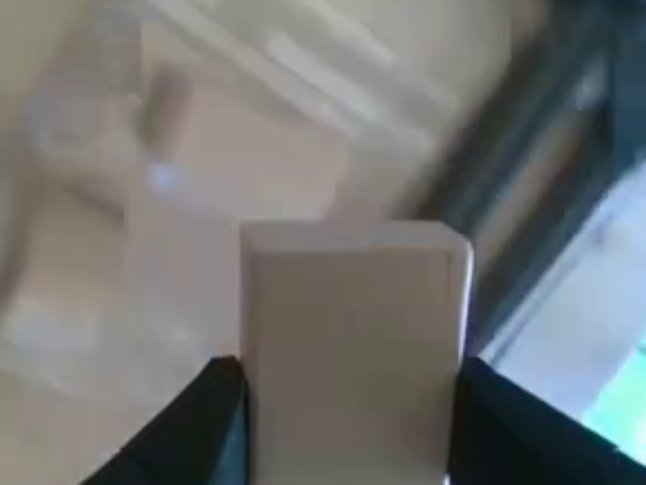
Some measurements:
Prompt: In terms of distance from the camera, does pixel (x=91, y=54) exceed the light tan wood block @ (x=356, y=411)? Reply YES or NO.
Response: YES

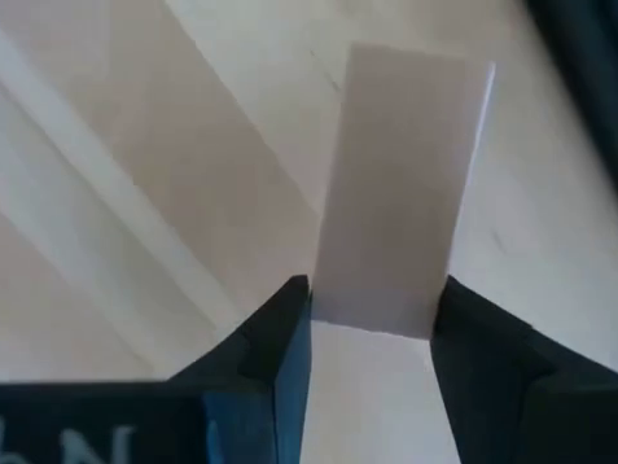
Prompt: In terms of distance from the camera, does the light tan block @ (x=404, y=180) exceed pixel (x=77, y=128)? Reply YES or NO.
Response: NO

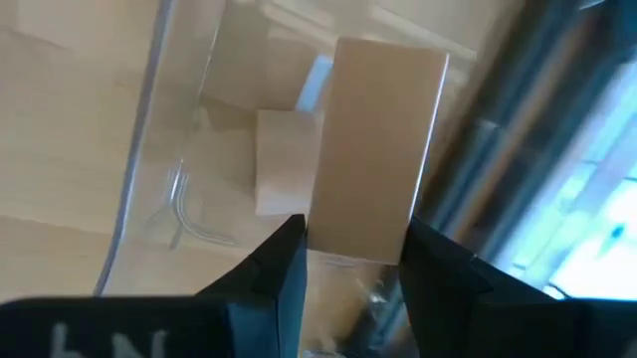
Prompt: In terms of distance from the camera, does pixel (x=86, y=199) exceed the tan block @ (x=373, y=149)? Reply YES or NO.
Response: YES

